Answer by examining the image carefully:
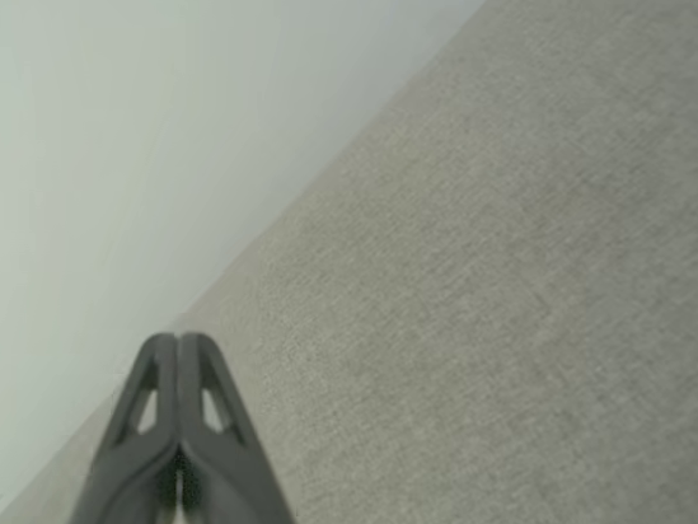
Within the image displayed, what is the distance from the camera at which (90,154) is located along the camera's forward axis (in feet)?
1.901

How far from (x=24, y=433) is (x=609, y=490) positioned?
0.758m

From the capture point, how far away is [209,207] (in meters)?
0.633

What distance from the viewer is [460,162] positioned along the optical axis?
1.018 ft

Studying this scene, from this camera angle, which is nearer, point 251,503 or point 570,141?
point 251,503

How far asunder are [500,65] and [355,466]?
0.211 meters

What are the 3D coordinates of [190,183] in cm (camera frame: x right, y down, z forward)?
(-15.7, -8.0, 61.6)

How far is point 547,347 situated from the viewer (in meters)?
0.217

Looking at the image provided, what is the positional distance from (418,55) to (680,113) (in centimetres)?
39.4

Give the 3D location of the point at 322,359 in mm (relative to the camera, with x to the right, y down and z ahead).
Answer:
(-12, 44, 293)

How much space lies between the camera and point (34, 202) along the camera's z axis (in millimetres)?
589

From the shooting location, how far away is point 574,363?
20.7 centimetres

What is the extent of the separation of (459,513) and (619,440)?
0.161 ft

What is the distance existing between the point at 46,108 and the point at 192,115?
0.139 m

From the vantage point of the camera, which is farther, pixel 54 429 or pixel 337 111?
pixel 54 429

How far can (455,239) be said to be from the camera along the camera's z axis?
0.279 meters

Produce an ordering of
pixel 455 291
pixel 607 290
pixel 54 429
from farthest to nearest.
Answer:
pixel 54 429 > pixel 455 291 > pixel 607 290

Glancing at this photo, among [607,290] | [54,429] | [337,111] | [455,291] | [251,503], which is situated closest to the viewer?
[251,503]

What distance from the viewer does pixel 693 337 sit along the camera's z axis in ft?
0.623

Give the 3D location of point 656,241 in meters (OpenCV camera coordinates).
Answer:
(0.088, -0.005, 0.215)

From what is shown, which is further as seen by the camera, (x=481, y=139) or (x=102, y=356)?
(x=102, y=356)

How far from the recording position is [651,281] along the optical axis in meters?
0.207

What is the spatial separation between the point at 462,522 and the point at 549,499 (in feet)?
0.088
